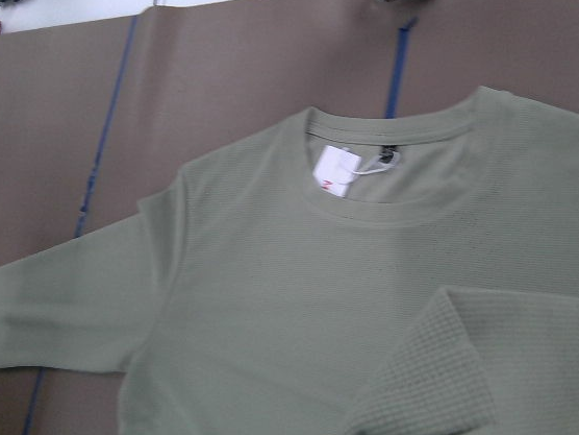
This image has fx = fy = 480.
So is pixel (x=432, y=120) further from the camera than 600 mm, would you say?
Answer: no
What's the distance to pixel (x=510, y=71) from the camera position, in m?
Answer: 0.393 m
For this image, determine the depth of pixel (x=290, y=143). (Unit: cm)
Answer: 49.1 cm
